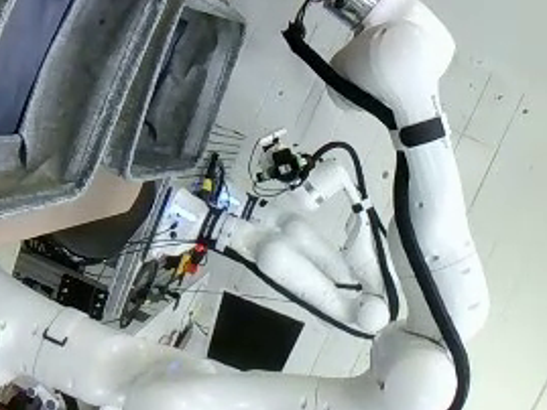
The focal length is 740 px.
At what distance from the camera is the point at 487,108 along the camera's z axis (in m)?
3.75

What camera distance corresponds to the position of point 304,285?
7.137 ft

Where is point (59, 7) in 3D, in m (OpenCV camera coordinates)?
(-0.189, -0.175, 0.618)

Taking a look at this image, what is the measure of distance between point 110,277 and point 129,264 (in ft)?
0.22

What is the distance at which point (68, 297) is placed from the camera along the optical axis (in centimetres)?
208.9

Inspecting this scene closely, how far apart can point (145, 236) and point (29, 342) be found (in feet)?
3.35

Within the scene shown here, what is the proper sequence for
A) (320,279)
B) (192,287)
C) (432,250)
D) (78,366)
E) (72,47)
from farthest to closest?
(192,287) > (320,279) > (78,366) > (432,250) > (72,47)

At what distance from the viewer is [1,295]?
0.96 meters

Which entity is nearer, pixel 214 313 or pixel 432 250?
pixel 432 250

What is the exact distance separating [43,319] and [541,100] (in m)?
3.33

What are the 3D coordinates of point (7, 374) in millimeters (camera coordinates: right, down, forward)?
(-373, 225, 960)

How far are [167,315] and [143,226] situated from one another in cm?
63.0

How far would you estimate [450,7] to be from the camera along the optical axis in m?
3.75

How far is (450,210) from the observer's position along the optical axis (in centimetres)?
84.3

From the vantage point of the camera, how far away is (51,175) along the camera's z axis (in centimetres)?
67.0

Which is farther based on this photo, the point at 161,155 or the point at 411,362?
the point at 161,155

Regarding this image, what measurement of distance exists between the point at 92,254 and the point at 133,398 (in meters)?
0.76

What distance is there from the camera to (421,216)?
0.84 metres

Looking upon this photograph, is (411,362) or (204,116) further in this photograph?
(204,116)

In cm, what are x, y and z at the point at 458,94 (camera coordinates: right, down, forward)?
(95.9, -59.4, 376.9)

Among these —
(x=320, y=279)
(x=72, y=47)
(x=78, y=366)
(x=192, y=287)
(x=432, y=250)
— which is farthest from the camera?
(x=192, y=287)

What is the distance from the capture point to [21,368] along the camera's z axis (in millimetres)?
956

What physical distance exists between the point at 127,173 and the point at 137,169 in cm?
7.7
